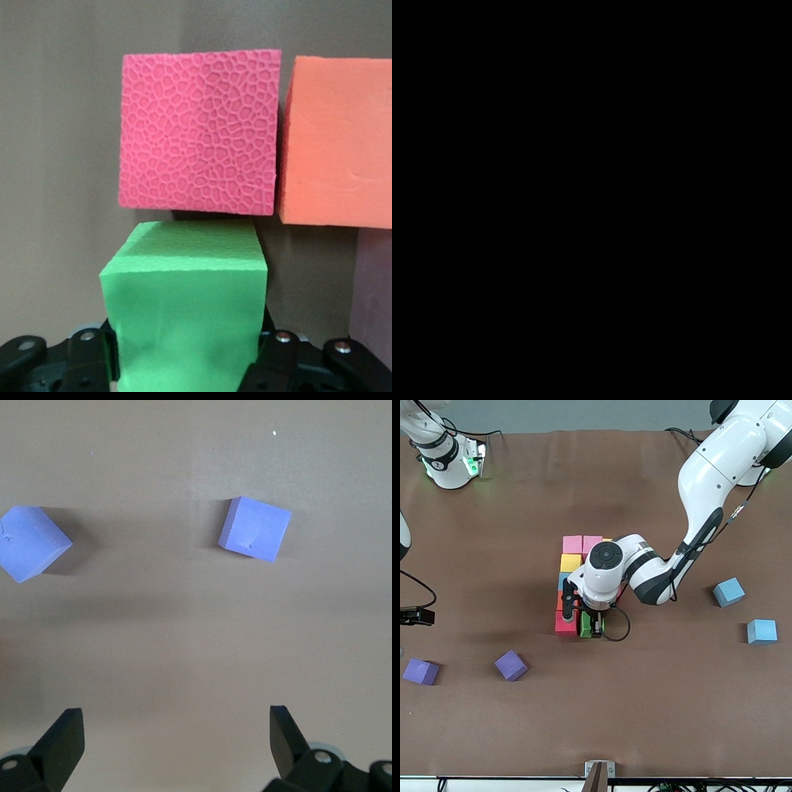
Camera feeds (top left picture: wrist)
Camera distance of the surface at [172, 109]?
12.0 centimeters

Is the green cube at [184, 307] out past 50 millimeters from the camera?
Yes

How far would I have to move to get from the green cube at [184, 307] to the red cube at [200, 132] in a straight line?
6.3 centimeters

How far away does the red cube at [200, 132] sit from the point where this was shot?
11.7 centimeters

